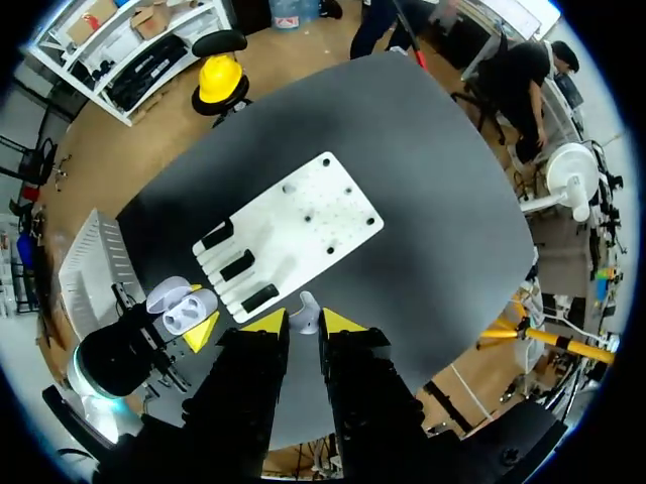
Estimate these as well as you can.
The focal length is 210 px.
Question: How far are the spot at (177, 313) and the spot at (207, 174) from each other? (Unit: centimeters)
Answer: 29.4 cm.

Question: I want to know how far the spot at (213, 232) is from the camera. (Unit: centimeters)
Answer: 31.9 cm.

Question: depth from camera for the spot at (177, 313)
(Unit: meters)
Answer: 0.140 m.

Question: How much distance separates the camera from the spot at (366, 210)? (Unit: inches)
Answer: 13.4 in.

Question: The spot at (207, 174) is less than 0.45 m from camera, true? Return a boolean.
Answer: True

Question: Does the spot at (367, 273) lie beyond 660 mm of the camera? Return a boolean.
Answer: False

